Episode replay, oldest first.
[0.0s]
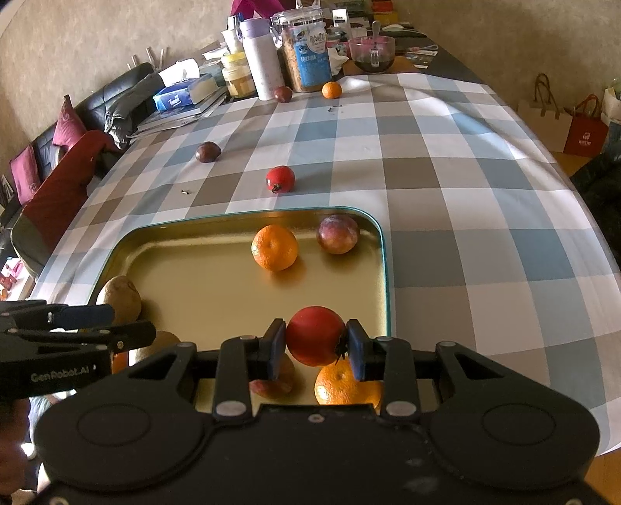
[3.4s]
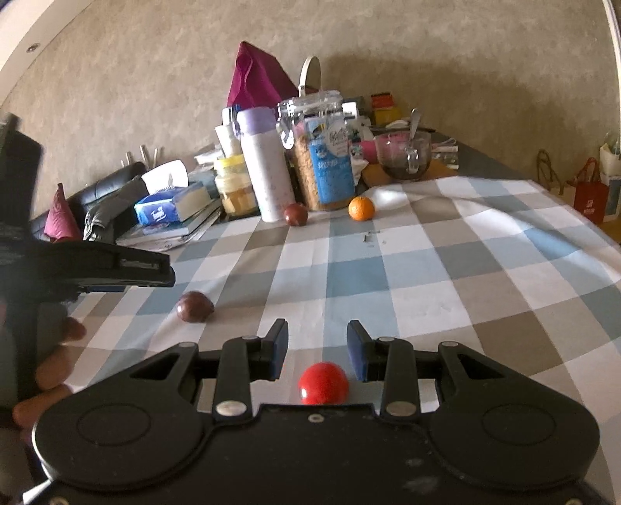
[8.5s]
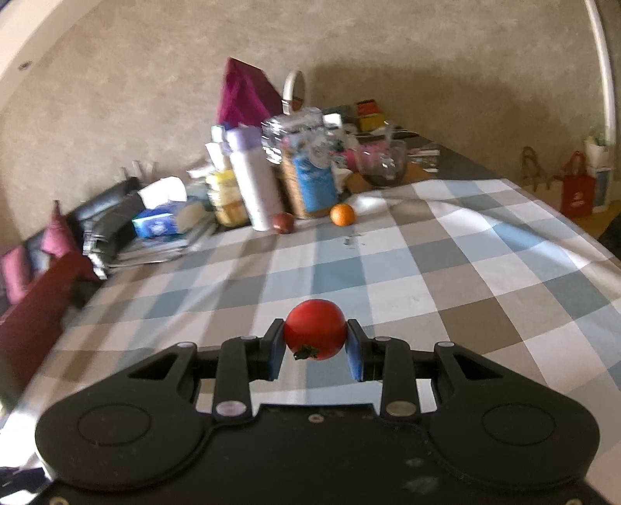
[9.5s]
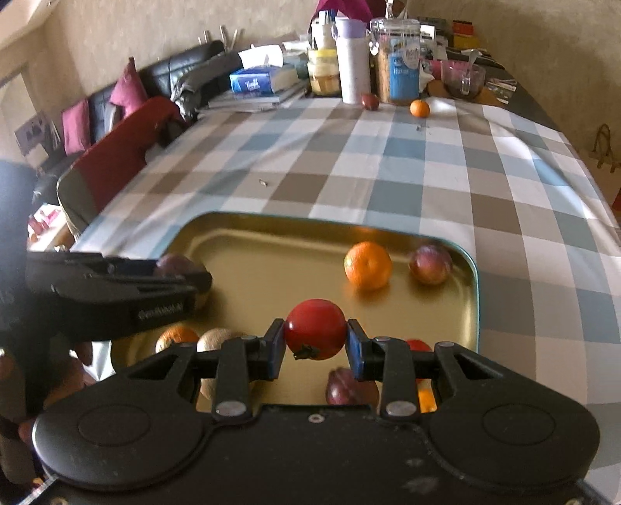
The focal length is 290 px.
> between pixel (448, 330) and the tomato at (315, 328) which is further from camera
The more distant is pixel (448, 330).
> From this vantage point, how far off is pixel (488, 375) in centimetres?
Roughly 6.6cm from the viewpoint.
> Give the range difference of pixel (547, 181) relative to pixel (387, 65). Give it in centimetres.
About -13.8cm.
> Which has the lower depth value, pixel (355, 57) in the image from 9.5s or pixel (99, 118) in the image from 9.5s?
The nearer one is pixel (355, 57) in the image from 9.5s.
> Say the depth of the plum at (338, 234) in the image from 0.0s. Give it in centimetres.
I'd estimate 24.8cm.
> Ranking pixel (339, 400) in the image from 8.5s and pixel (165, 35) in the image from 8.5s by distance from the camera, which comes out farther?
pixel (165, 35) in the image from 8.5s
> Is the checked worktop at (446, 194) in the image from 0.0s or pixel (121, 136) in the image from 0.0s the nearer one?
The closer one is the checked worktop at (446, 194) in the image from 0.0s.
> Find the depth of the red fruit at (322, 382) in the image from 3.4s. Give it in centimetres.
Approximately 17.1cm.
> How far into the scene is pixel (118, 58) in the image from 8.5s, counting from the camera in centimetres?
120.4cm.
